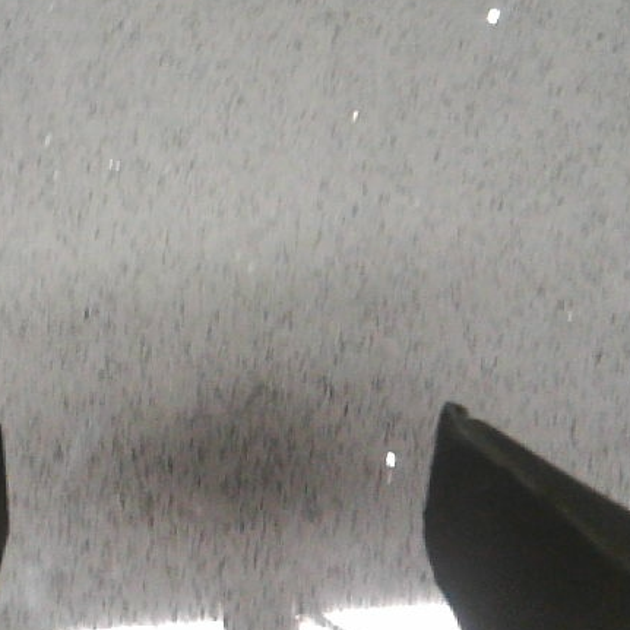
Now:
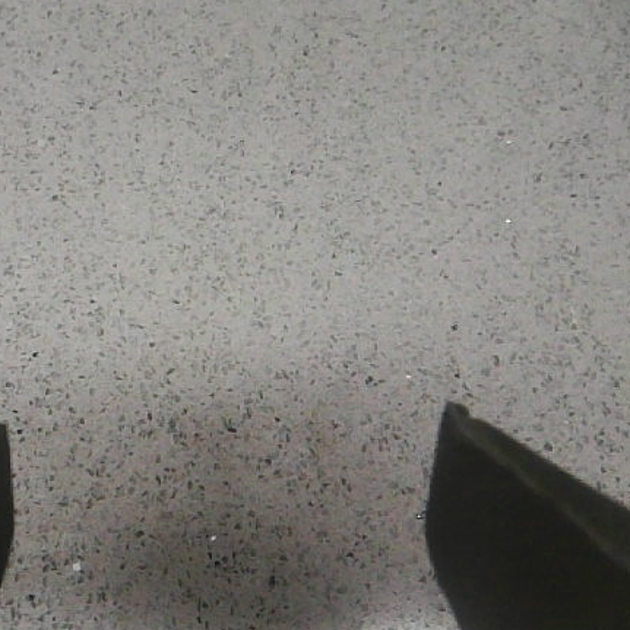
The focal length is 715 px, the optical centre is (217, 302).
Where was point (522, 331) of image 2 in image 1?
hidden
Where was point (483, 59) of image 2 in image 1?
[542, 217]
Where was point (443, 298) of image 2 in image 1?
hidden
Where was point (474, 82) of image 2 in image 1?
[532, 244]
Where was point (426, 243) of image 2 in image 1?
hidden
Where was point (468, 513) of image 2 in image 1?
on the gripper
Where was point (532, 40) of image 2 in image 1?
[595, 194]
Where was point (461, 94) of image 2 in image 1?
[518, 258]
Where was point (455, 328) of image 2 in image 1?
hidden
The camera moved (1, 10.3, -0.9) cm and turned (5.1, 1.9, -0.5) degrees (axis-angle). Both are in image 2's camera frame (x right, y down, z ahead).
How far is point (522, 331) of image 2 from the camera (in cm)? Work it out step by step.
Same point in image 1: hidden, so can't triangulate
Estimated depth ≈ 28.3 cm
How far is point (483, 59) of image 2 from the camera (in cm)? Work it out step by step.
Same point in image 1: (542, 217)
Lens distortion: small
Corrected for the turn = (542, 217) rotated by (-5.1, -1.9, 0.5) degrees = (512, 284)
Disparity in y = 284 - 59 = 225 px
Pixels from centre = 284 - 302 = -18 px
Depth = (focal length × move down - pixels from centre × move ahead) / disparity = (715 × 10.3 - (-18) × (-0.9)) / 225 = (7364.5 - 16.2) / 225 = 7348.3 / 225 = 32.7 cm
